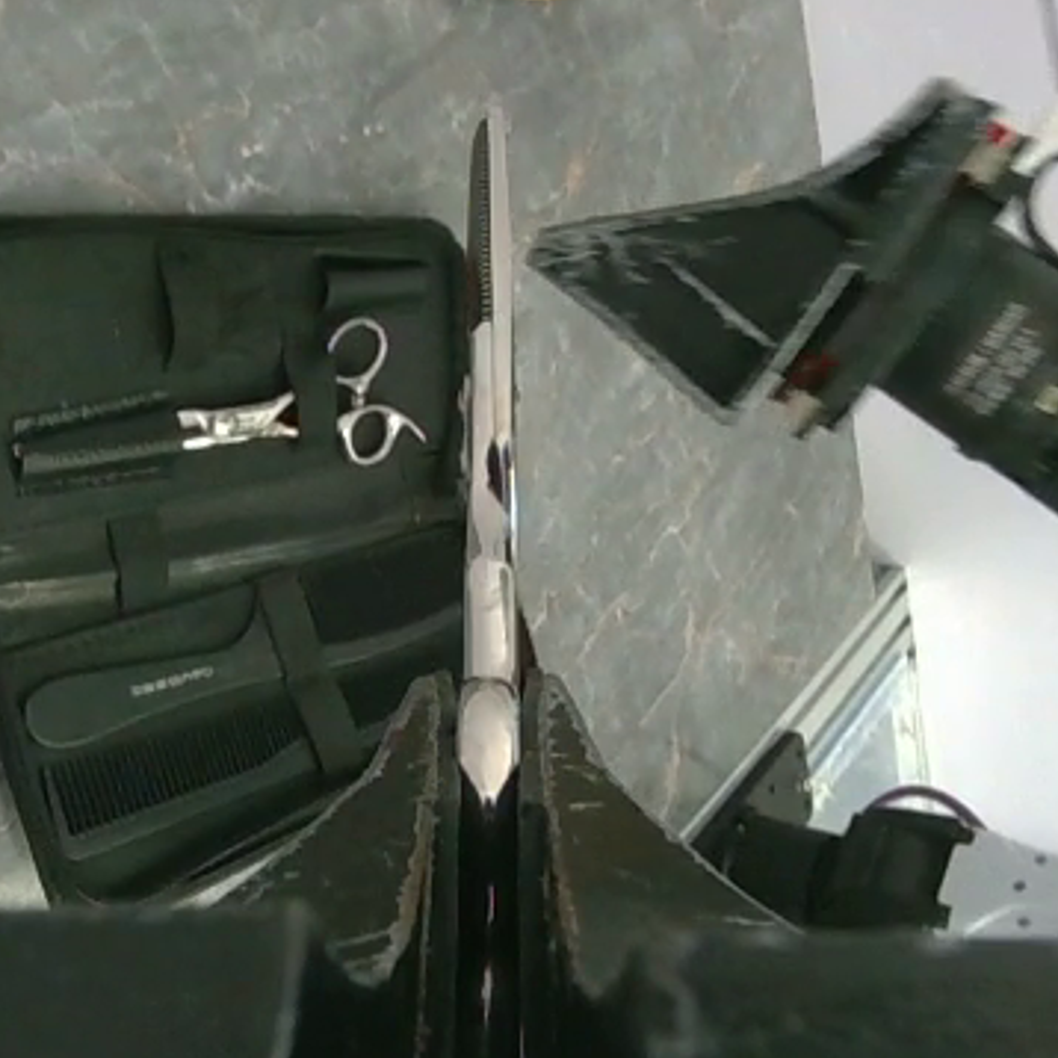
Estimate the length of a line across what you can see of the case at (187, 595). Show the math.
Actual size ≈ 20.9 cm
Edges: (187, 220), (187, 879)
Size in pixels = 879 − 220 = 659 px
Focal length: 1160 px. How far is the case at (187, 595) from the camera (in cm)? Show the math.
Depth = focal length × actual size / size in pixels = 1160 × 20.9 / 659 = 36.8 cm
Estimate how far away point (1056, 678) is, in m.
0.864
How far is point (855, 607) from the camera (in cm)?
84.2
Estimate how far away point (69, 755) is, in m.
0.344
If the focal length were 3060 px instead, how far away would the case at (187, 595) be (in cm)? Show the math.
Depth = focal length × actual size / size in pixels = 3060 × 20.9 / 659 = 97.0 cm
